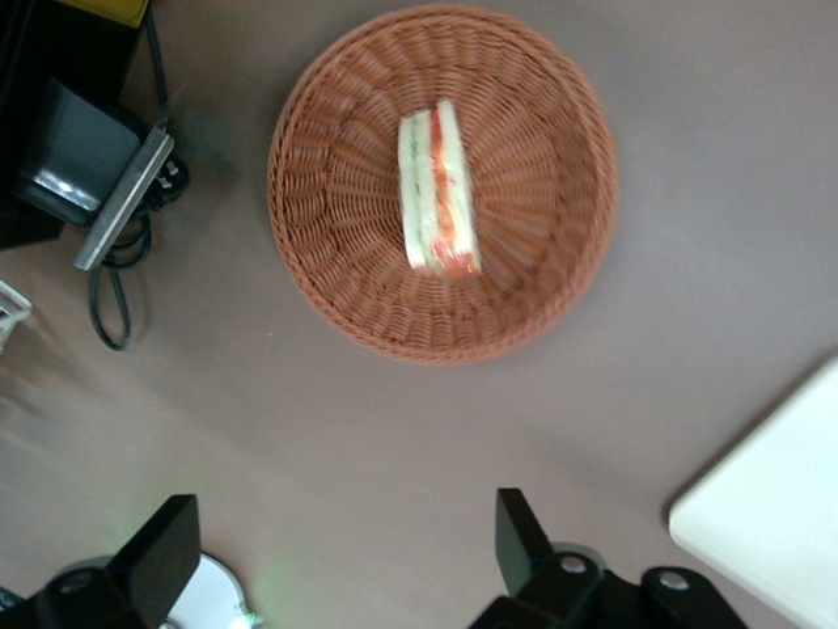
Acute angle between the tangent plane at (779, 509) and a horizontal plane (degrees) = 1
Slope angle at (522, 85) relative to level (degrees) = 41
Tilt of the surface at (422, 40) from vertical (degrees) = 47
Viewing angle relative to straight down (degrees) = 18
